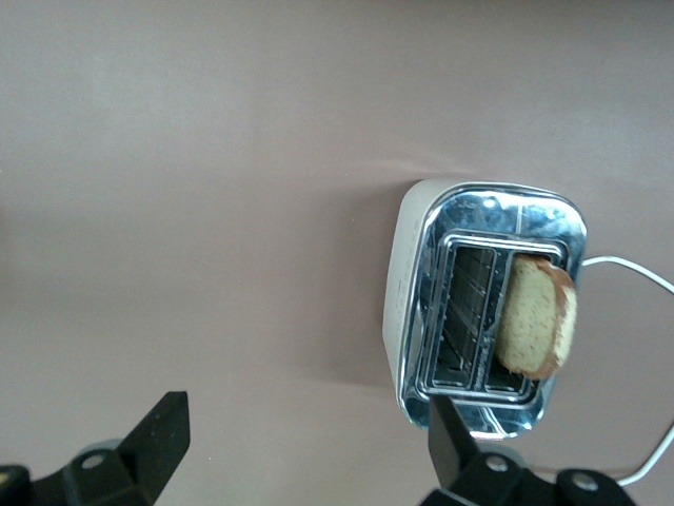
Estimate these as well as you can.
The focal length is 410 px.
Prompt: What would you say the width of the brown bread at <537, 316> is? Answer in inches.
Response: 2.7 inches

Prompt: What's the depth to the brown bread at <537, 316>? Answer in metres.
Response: 0.350 metres

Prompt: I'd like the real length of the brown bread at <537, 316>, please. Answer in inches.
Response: 4.1 inches

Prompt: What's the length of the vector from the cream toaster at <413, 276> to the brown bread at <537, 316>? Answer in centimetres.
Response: 11.1 centimetres

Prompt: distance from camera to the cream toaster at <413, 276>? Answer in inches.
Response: 14.9 inches

